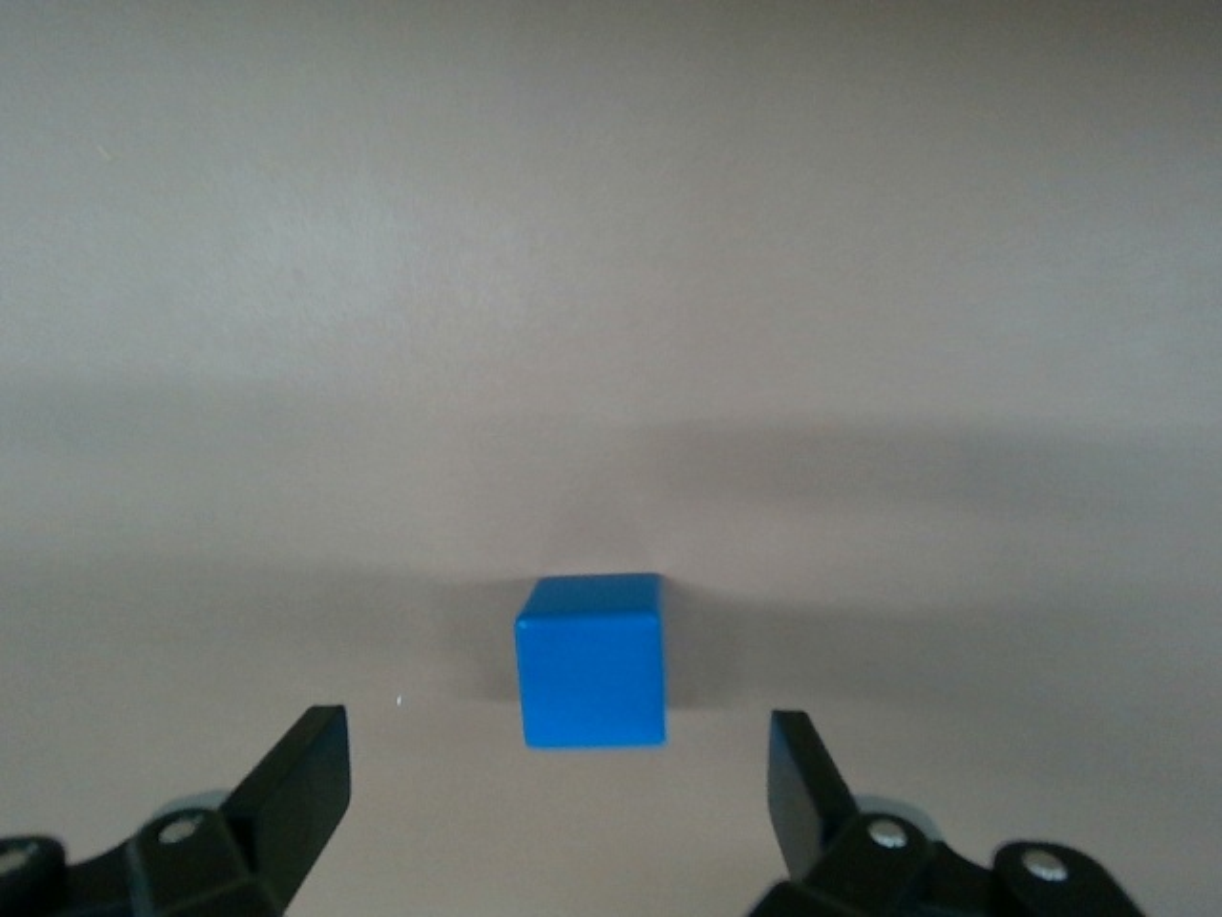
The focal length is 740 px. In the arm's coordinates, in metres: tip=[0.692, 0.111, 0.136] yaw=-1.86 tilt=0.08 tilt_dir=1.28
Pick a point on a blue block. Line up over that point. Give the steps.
Blue block: at (592, 667)
Where the gripper would land: (605, 591)
Error right in the picture: about -0.004 m
Error up in the picture: about -0.022 m
Picture right, in the arm's axes = (cos(yaw), sin(yaw)) = (cos(-1.86), sin(-1.86)) = (-0.285, -0.958)
Picture up, in the arm's axes = (-sin(yaw), cos(yaw)) = (0.958, -0.285)
Move = error right * picture right + error up * picture up = -0.004 * (-0.285, -0.958) + (-0.022) * (0.958, -0.285) = (-0.020, 0.010) m
Target = tip + move = (0.692, 0.111) + (-0.020, 0.010) = (0.672, 0.121) m
Length of the move = sqrt((-0.020)^2 + 0.010^2) = 0.022 m
Lined up already (within 0.02 m)? 0.022 >= 0.02, so no
